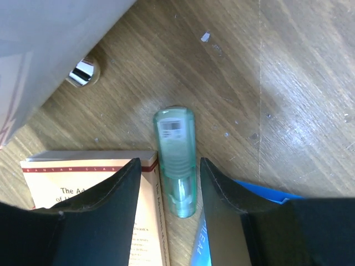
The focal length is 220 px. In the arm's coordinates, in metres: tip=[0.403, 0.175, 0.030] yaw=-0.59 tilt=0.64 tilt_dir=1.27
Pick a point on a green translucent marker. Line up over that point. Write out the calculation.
Green translucent marker: pixel (176, 160)
Where the gripper would land: (170, 162)
Gap right in the picture ≈ 0.004 m
Gap up in the picture ≈ 0.001 m
Picture right, in the arm's axes = (cos(yaw), sin(yaw)) = (cos(-0.59), sin(-0.59)) = (0.831, -0.556)
Picture up, in the arm's axes = (-sin(yaw), cos(yaw)) = (0.556, 0.831)
Move = gap right * picture right + gap up * picture up = 0.004 * (0.831, -0.556) + 0.001 * (0.556, 0.831) = (0.004, -0.001) m
Target = tip + move = (0.403, 0.175) + (0.004, -0.001) = (0.407, 0.174) m
Length of the move = sqrt(0.004^2 + (-0.001)^2) = 0.004 m
Lined up to begin with (within 0.02 m)? 0.004 < 0.02, so yes
